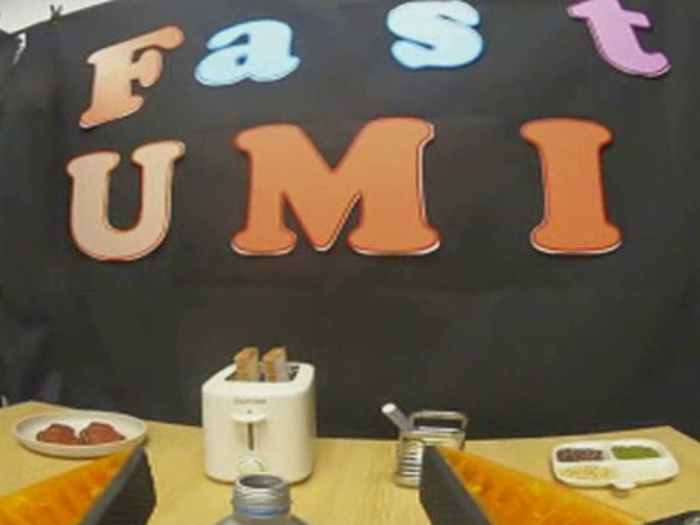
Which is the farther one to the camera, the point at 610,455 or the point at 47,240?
the point at 47,240

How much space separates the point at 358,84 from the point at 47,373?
3.129 ft

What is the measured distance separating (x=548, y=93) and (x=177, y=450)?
3.106 feet

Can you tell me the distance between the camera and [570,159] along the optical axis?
2.849 ft

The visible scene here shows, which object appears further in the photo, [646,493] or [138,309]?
[138,309]

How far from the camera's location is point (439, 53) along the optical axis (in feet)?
3.016

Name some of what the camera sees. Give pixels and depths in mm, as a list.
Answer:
- small metal holder (426, 434): 577 mm
- divided tray (614, 461): 603 mm
- white toaster (259, 421): 579 mm

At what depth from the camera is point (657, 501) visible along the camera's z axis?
1.532ft

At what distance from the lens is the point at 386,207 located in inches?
35.78

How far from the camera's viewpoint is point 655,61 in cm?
86.0

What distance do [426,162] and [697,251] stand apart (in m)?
0.547

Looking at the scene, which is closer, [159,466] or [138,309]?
[159,466]

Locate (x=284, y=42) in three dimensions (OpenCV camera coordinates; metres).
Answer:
(-0.117, -0.508, 0.967)

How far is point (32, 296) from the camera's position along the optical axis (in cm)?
100.4

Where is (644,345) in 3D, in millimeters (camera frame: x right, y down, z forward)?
(532, 163, 823)

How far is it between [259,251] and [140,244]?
252mm

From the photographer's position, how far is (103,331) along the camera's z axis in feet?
3.214

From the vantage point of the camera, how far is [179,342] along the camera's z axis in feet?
3.120
